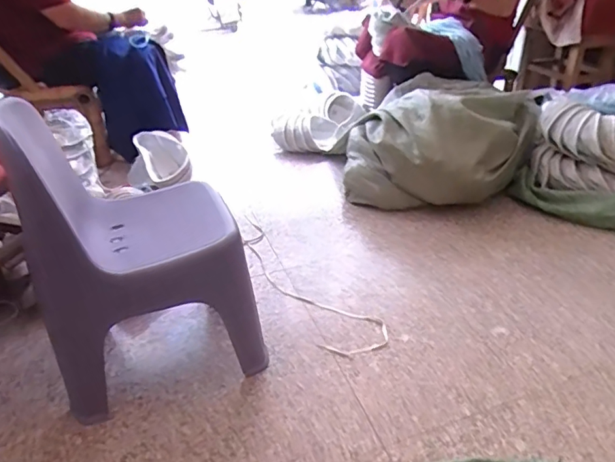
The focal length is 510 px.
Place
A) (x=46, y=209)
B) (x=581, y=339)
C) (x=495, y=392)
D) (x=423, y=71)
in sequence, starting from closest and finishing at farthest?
(x=46, y=209) < (x=495, y=392) < (x=581, y=339) < (x=423, y=71)

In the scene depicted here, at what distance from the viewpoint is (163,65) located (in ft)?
6.764

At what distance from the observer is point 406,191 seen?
66.13 inches

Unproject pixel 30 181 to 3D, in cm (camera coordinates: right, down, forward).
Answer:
(-44.9, -8.0, 82.7)

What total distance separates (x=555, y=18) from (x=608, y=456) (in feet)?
6.176

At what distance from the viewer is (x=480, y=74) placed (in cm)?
212.9

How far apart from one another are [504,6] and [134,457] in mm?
2063

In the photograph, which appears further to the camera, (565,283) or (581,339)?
(565,283)

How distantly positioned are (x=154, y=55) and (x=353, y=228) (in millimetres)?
1067

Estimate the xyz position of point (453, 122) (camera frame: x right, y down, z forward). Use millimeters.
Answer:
(468, -346, 1634)

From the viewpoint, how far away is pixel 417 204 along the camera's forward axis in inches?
66.93

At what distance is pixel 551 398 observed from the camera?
3.466 feet

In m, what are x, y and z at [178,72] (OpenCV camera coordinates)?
(-0.529, -0.645, 2.087)

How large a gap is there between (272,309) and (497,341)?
1.773 feet

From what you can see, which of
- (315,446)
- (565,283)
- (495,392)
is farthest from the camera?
(565,283)

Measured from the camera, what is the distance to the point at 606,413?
1.021 m

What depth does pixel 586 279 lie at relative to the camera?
1384 mm

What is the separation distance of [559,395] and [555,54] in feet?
5.938

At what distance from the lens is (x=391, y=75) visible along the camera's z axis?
2114 mm

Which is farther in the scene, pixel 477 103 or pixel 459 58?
pixel 459 58

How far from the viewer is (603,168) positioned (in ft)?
5.414

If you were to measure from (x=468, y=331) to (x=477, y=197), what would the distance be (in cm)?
62.0

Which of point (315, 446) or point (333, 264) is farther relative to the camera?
point (333, 264)
